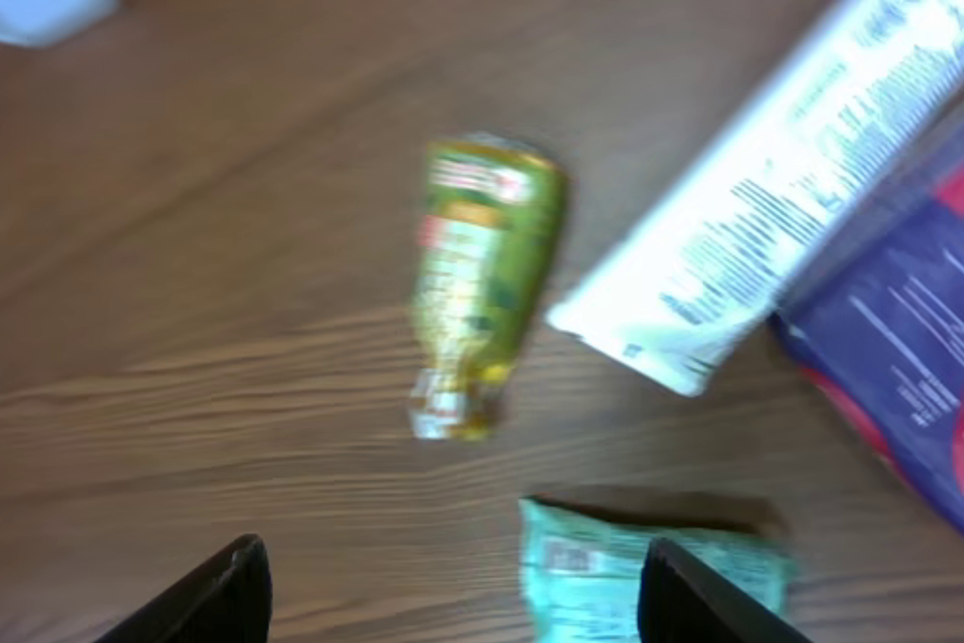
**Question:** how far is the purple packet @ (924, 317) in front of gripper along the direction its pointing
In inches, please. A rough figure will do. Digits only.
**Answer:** 5

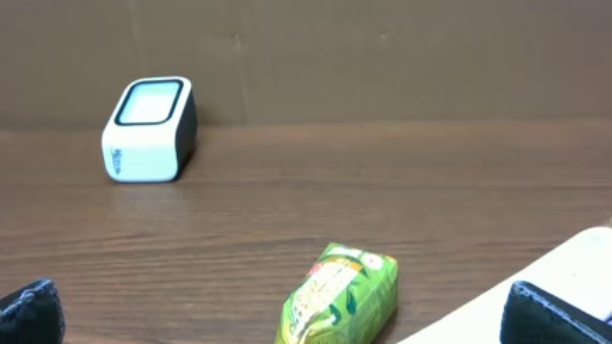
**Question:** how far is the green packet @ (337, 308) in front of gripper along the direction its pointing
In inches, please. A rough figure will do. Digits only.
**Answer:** 5

